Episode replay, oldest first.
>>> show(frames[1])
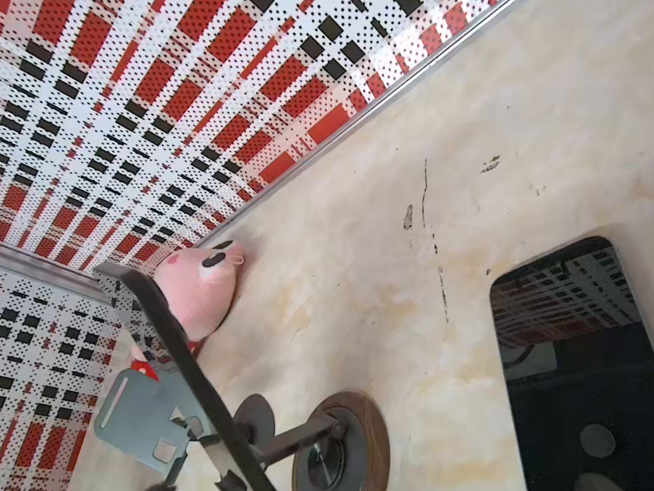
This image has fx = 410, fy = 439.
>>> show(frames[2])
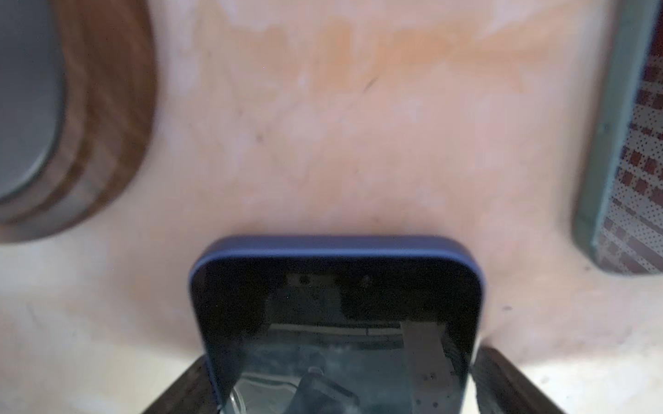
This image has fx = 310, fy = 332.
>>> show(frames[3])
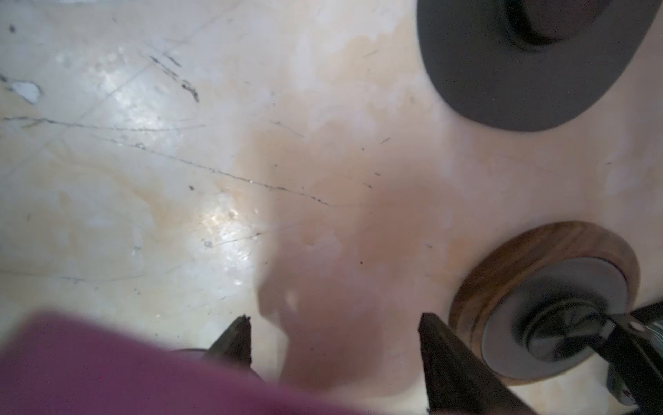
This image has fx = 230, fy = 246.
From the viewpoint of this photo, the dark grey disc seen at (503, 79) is 8 cm away.
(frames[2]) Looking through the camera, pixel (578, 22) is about 6 cm away.
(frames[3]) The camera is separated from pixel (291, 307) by 11 cm.
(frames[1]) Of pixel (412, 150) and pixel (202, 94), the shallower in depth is pixel (412, 150).
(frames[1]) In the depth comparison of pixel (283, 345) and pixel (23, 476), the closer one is pixel (283, 345).
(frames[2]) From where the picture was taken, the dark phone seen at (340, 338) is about 8 cm away.
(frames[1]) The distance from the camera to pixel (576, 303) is 19 cm.
